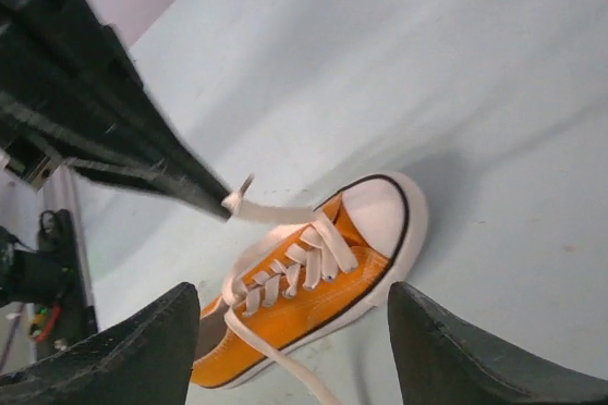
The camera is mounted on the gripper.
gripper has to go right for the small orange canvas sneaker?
yes

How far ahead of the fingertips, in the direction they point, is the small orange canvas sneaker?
Around 11.1 cm forward.

